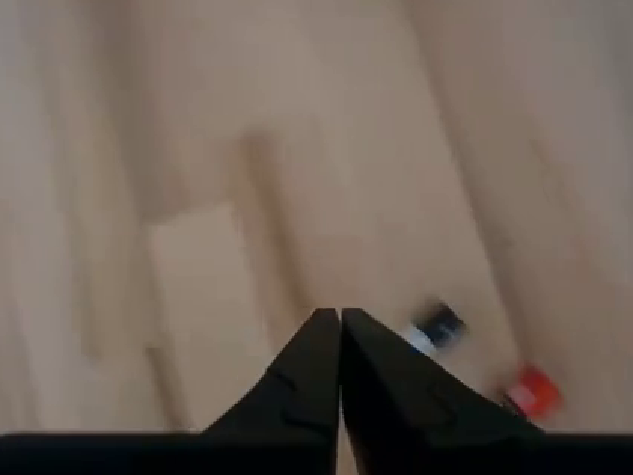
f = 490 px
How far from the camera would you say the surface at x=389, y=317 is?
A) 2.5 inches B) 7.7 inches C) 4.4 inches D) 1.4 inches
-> B
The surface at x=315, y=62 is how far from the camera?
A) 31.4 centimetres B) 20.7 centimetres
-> B
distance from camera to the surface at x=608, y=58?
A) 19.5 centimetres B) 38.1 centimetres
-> A
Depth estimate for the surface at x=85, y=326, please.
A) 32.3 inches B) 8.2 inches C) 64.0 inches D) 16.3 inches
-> B
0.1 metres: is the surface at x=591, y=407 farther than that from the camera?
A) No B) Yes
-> B
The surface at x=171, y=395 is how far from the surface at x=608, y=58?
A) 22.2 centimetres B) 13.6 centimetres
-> A
